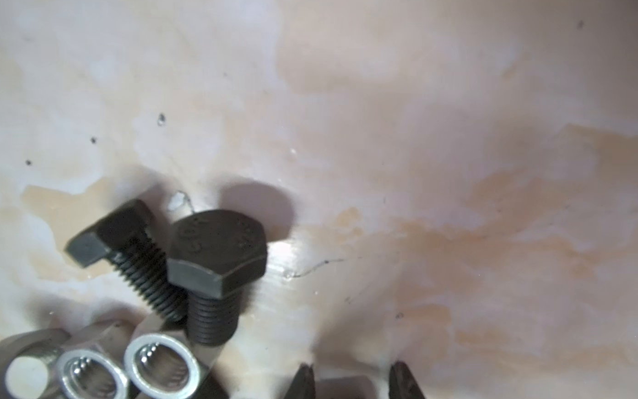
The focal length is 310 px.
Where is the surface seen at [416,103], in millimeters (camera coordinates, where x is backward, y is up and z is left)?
(-73, 22, -24)

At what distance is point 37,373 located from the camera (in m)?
0.12

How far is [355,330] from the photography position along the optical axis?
93 millimetres

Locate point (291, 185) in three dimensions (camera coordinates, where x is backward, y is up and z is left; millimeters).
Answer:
(-85, 4, 7)

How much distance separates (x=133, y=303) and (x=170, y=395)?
0.098 ft

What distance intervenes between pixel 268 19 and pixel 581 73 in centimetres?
7.3

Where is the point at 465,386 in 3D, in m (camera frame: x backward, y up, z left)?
(-0.091, -0.055, -0.046)

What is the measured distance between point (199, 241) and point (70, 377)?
0.07m

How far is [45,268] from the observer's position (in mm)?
110

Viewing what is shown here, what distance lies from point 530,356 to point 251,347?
8.6 centimetres

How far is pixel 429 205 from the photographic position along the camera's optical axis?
79 millimetres

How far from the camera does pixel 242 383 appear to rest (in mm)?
108

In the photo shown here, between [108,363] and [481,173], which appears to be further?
[108,363]

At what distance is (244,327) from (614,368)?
0.11 metres

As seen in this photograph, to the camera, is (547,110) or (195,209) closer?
(547,110)

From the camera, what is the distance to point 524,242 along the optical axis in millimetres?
76

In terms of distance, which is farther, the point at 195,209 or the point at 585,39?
the point at 195,209

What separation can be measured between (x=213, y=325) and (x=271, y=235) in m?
0.03

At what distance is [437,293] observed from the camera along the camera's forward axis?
8.5 cm

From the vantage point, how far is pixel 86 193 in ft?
0.32

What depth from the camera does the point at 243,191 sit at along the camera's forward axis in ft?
0.29
